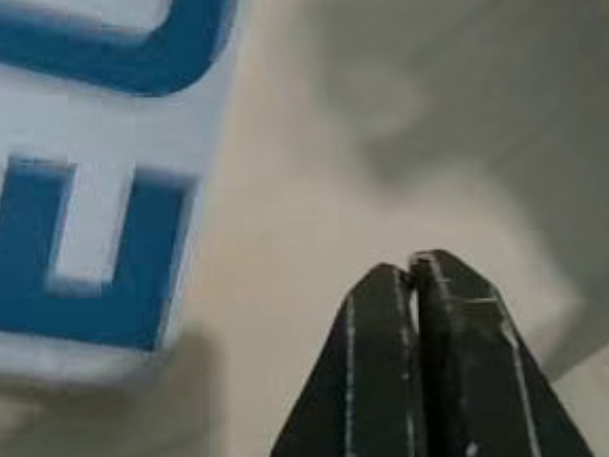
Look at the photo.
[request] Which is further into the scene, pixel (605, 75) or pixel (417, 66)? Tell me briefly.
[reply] Looks like pixel (605, 75).
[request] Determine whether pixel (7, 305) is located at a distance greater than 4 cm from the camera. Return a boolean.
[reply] true
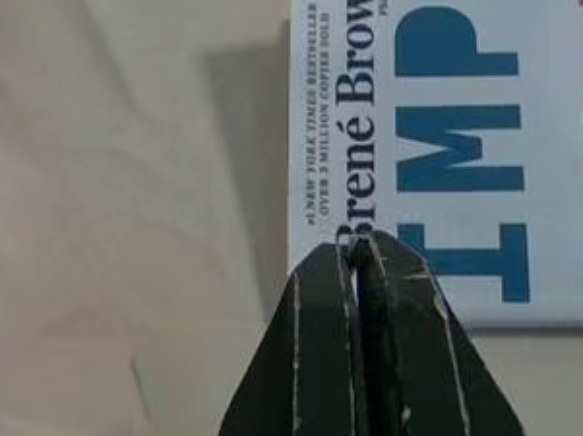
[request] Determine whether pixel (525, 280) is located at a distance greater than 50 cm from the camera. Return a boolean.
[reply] false
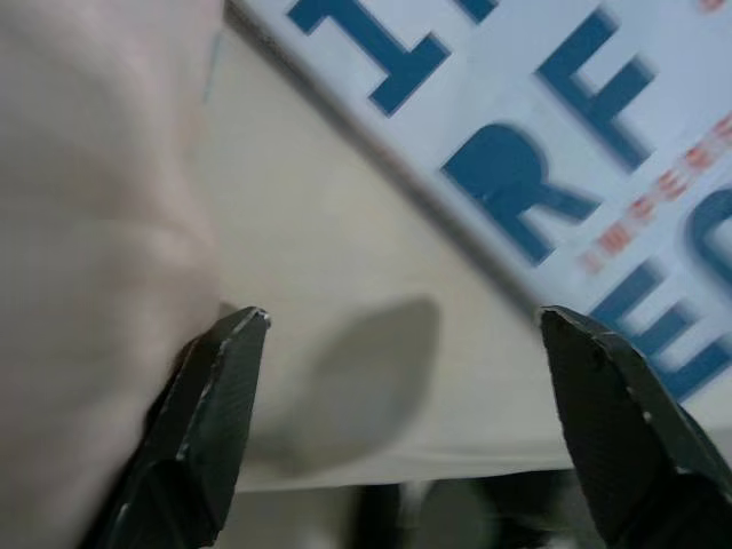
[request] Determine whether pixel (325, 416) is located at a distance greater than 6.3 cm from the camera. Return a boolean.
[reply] true
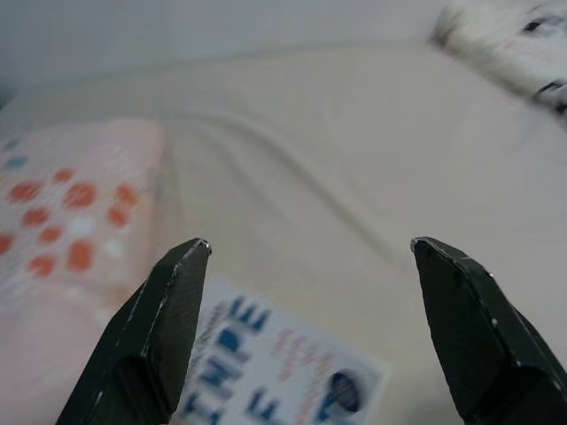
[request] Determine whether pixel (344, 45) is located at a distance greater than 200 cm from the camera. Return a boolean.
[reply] false
